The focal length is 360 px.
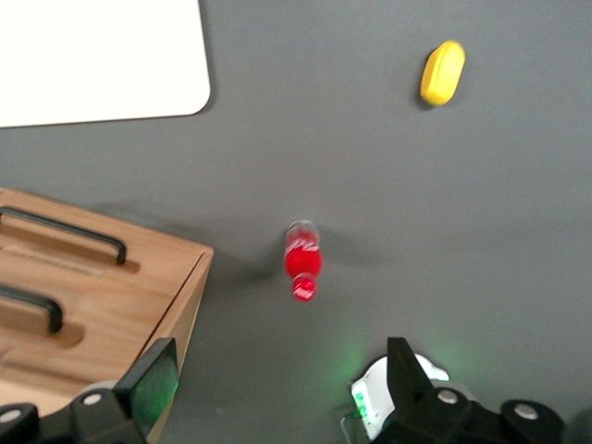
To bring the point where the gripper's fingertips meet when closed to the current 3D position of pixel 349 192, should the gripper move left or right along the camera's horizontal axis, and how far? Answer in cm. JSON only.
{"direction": "right", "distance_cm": 8.8}

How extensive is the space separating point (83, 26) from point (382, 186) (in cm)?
48.1

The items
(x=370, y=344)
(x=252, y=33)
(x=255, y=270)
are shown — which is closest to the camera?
(x=252, y=33)

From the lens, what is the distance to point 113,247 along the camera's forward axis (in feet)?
1.576

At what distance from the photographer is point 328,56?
0.503m

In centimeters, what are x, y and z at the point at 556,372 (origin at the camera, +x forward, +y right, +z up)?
(71.9, 52.2, -30.6)

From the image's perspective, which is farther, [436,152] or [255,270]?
[255,270]

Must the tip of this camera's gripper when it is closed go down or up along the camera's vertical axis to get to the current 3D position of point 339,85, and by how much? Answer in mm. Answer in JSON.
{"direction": "up", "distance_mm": 252}

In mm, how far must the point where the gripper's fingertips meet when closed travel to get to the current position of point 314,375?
594

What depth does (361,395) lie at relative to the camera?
26.34 inches

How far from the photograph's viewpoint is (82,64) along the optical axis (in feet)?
1.613

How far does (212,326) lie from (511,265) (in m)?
0.549

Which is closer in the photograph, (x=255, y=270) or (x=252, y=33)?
(x=252, y=33)

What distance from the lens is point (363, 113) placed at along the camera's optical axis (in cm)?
53.0

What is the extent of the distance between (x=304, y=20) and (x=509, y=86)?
0.316m

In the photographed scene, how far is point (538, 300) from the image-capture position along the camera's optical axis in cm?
65.7

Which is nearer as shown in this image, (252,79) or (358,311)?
(252,79)

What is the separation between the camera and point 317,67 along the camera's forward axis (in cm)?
50.6

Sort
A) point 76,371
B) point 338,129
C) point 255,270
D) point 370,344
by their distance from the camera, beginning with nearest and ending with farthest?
point 76,371
point 338,129
point 255,270
point 370,344

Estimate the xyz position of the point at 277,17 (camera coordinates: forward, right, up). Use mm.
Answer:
(483, -32, 280)

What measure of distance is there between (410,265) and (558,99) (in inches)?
13.36

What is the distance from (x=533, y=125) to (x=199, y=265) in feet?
1.814

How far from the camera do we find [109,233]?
0.520 meters

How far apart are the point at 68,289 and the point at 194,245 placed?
0.215m

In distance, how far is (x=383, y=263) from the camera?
61.8 cm

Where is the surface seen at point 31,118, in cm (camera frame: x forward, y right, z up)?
(51.4, -39.1, 15.1)

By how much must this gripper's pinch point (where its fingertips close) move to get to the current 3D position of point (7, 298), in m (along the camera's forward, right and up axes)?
(0.157, -0.249, -0.014)
